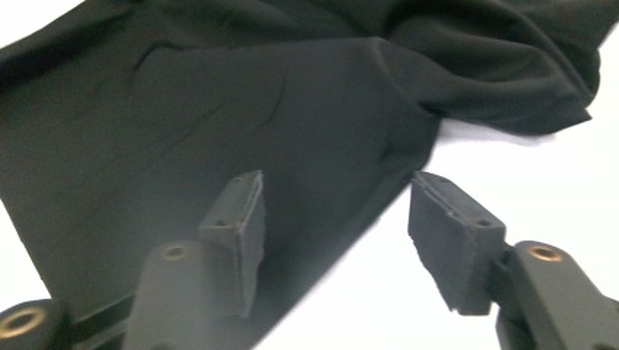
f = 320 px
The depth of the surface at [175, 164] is 16 centimeters.
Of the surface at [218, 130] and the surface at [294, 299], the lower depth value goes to the surface at [294, 299].
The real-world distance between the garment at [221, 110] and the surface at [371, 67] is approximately 8 centimeters.
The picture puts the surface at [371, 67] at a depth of 16 centimeters.
